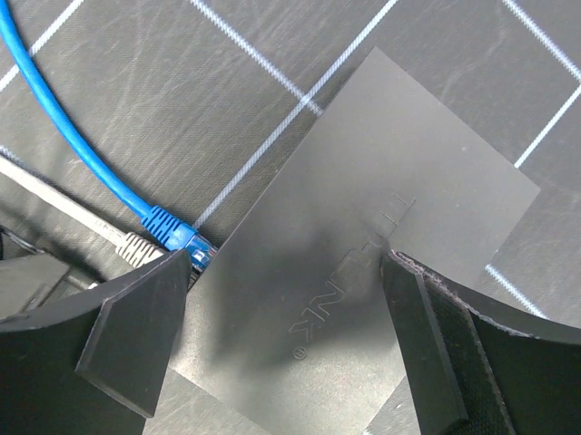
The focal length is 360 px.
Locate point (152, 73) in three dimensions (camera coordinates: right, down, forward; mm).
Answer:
(-63, -65, 160)

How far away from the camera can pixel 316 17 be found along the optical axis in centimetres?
16.7

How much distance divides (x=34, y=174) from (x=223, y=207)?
0.085 meters

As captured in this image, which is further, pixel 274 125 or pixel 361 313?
pixel 274 125

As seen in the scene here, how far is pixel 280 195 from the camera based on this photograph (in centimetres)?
14.5

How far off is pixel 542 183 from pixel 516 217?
4.8cm

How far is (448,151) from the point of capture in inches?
5.92

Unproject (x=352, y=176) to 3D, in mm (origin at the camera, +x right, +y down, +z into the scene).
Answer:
(25, -17, 147)

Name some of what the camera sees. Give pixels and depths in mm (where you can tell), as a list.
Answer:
- thin blue cable (63, 119)
- black box (380, 173): 147 mm
- grey plug (137, 246): 161 mm

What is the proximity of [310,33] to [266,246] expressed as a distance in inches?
4.09

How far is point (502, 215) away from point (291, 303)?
99 mm

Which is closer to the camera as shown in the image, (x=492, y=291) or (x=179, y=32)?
(x=179, y=32)

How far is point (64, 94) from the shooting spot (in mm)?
157

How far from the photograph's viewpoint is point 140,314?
10.3cm

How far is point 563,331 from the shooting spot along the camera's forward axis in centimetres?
6.9

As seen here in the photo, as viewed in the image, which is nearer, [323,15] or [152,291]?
[152,291]

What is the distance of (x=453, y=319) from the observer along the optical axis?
88mm

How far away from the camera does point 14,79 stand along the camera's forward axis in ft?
0.505
